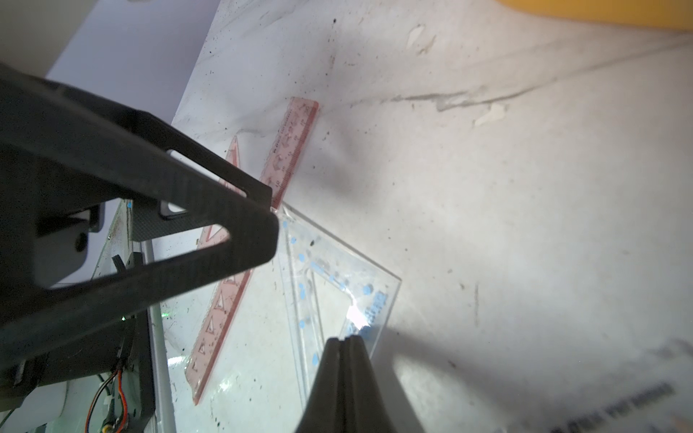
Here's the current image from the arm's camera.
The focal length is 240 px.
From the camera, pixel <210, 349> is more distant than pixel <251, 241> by 9 centimetres.
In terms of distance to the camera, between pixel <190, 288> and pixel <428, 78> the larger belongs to pixel <428, 78>.
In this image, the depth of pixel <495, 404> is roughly 7 centimetres.
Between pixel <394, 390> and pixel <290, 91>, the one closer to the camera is pixel <394, 390>.
